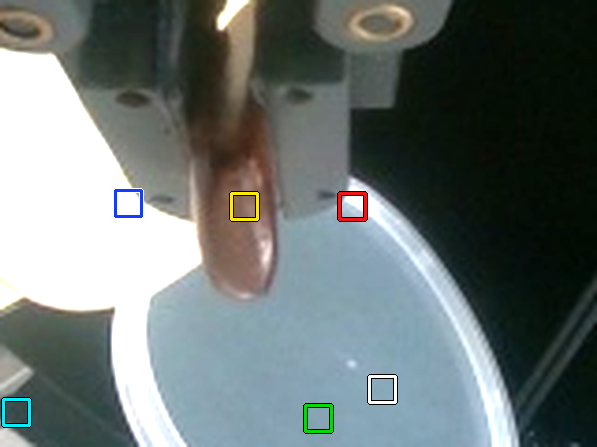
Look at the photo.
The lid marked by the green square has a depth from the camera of twenty-two centimetres.
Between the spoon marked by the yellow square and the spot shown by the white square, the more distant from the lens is the spot shown by the white square.
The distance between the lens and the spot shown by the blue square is twenty centimetres.
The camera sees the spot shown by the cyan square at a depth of one hundred ninety-five centimetres.
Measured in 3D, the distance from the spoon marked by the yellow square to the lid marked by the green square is fourteen centimetres.
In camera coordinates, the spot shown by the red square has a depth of thirty centimetres.
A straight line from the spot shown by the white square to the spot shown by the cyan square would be one hundred eighty-eight centimetres long.
